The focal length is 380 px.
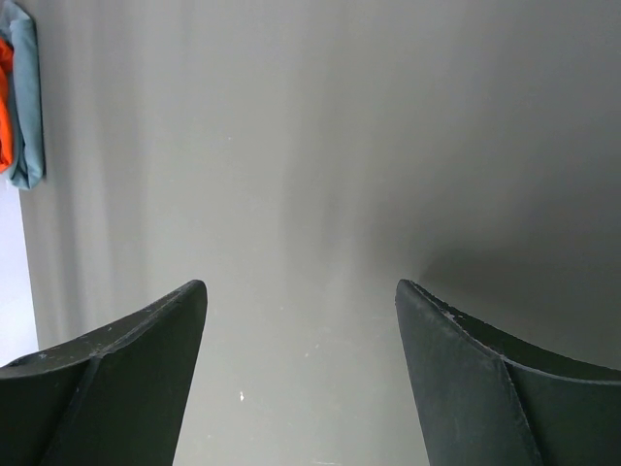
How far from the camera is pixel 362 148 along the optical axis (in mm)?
161

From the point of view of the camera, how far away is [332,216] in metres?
0.18

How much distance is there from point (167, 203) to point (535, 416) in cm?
26.7

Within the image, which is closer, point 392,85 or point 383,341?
point 392,85

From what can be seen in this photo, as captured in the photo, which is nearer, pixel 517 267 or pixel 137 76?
pixel 517 267

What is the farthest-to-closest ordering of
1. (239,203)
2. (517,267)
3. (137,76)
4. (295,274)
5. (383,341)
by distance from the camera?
1. (137,76)
2. (239,203)
3. (295,274)
4. (383,341)
5. (517,267)

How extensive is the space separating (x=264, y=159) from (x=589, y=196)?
0.14 m

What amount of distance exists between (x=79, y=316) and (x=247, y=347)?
35.2 centimetres

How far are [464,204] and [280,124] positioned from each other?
0.328 ft

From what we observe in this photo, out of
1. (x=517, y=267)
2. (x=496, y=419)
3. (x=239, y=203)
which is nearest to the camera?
(x=496, y=419)

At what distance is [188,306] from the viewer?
4.92 inches

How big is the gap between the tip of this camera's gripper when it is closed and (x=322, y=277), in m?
0.04

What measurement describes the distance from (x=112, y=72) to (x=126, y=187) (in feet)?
0.32

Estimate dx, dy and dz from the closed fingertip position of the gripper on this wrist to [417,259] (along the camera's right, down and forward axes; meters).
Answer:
(0.046, -0.011, 0.002)

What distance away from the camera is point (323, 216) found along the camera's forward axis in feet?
0.59

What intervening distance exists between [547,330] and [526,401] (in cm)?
7.3

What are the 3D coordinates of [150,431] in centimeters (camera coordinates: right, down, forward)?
(-4.1, 5.0, 9.6)

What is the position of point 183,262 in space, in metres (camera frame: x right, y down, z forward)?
(-0.092, 0.019, 0.277)

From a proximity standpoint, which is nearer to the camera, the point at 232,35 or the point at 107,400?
the point at 107,400

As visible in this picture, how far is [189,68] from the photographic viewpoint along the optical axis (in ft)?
0.78

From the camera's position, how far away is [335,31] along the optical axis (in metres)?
0.16

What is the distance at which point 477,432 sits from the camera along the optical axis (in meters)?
0.08

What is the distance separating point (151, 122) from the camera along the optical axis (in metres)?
0.28

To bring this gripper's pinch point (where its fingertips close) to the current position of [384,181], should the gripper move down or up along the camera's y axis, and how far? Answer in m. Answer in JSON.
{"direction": "up", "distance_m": 0.043}

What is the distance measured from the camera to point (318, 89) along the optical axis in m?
0.17

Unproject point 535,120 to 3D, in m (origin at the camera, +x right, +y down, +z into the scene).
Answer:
(0.070, -0.036, 0.117)

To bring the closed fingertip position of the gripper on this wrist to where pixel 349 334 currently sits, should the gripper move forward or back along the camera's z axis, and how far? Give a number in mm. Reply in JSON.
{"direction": "forward", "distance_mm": 31}
